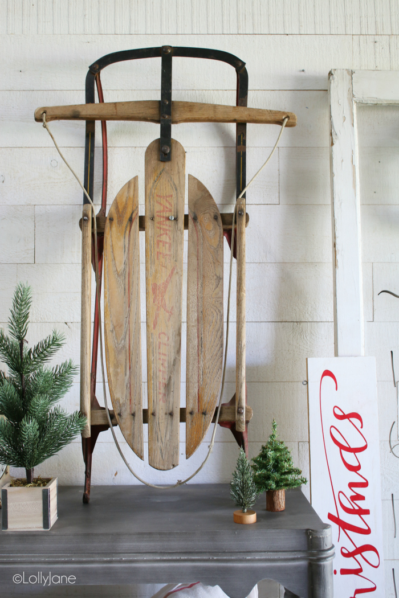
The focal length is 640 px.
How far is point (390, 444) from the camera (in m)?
1.542
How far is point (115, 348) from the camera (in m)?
1.387
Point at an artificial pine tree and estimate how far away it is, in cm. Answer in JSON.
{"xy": [276, 467], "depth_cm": 130.3}
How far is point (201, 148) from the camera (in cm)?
157.1
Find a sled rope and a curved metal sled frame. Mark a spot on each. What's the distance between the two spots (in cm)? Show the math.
Sled rope: pixel (99, 319), depth ~ 139.9 cm
Curved metal sled frame: pixel (89, 186), depth ~ 144.8 cm
Difference in the image plane ~ 29.9 cm
Depth difference = 144.8 - 139.9 = 4.9 cm
Total distance = sqrt(difference in the image plane**2 + depth difference**2) = sqrt(29.9**2 + 4.9**2) = 30.3 cm
